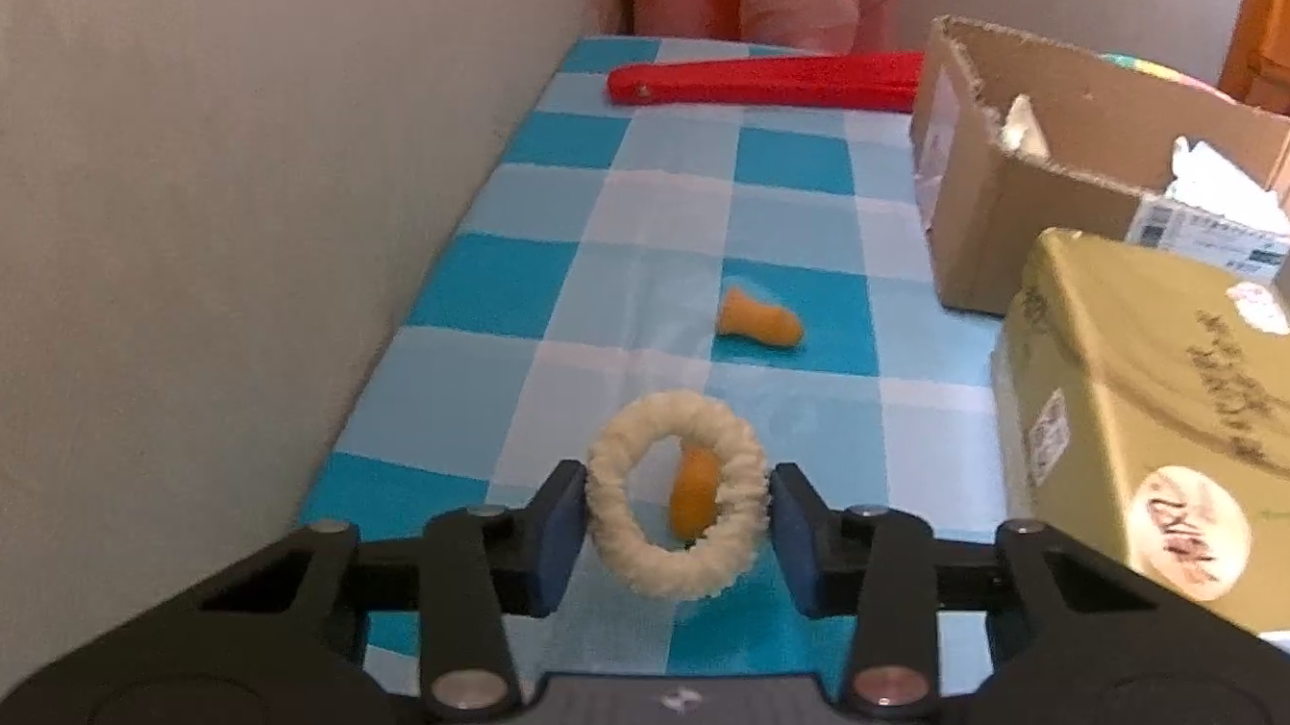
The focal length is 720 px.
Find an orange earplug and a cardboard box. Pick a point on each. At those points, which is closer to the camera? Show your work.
Orange earplug: at (771, 324), depth ~ 23.0 cm
Cardboard box: at (1107, 120), depth ~ 30.5 cm
Comparison: 23.0 < 30.5
Closer: orange earplug
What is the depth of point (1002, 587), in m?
0.082
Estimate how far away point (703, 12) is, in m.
0.557
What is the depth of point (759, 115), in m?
0.365
